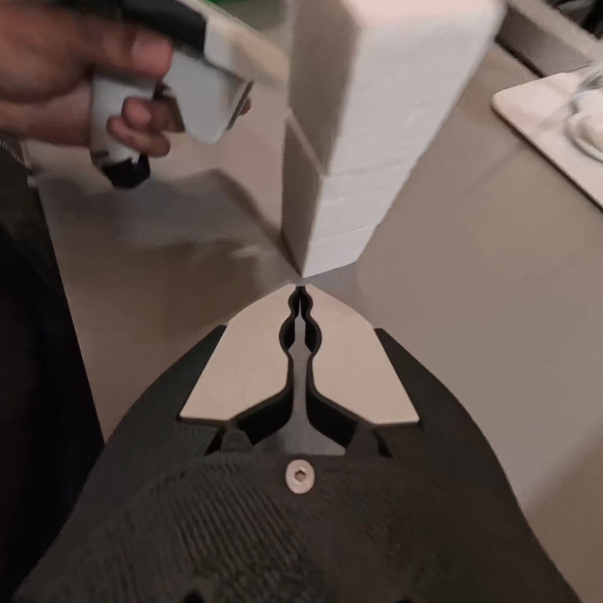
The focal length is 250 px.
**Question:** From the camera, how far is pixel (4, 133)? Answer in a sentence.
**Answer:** Relative to the camera, pixel (4, 133) sits at a depth of 16.5 centimetres.

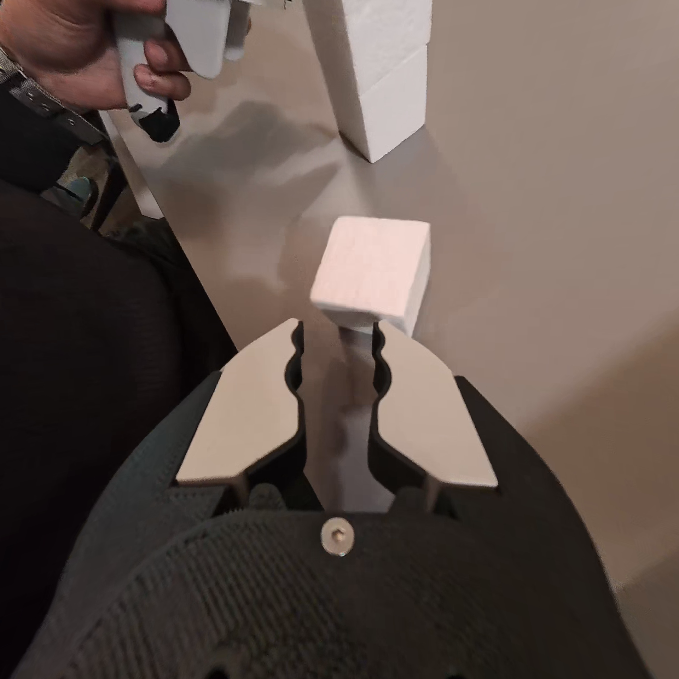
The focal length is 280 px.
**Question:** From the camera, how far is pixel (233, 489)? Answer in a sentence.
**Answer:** Relative to the camera, pixel (233, 489) sits at a depth of 6.3 centimetres.

